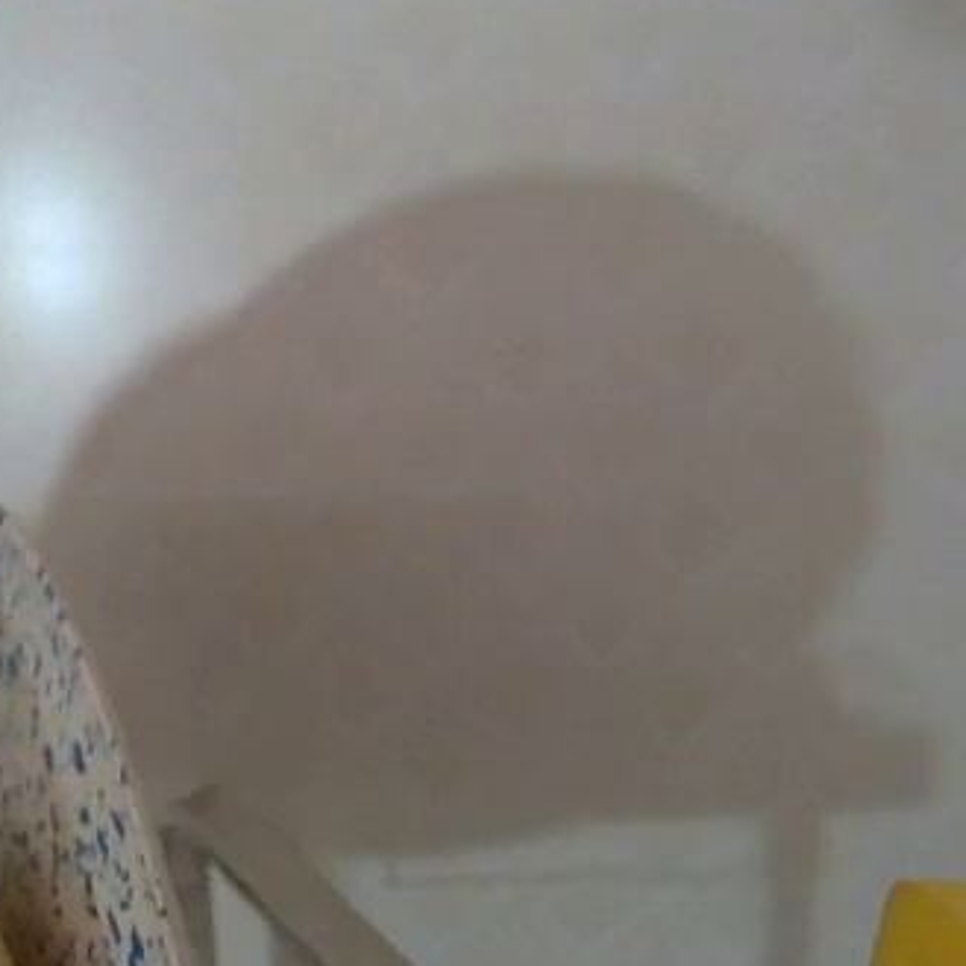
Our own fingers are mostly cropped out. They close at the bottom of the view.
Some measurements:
Query: Report fingertip-to-speckled plate at (x=4, y=744) range. Answer in inches. Round it. Digits only.
Result: 8
